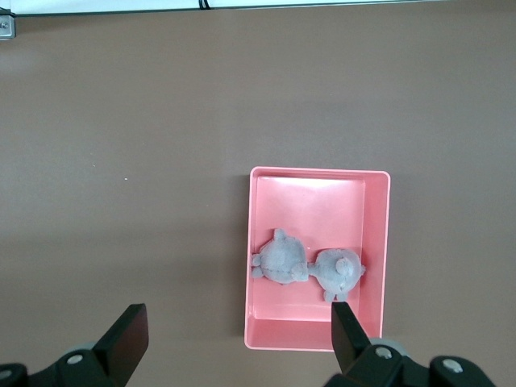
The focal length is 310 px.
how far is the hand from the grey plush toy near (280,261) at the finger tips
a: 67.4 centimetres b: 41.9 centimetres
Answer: b
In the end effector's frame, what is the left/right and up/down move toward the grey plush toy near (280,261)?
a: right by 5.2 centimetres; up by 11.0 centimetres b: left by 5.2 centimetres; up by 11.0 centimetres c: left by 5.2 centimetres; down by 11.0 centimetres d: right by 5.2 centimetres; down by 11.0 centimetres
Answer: d
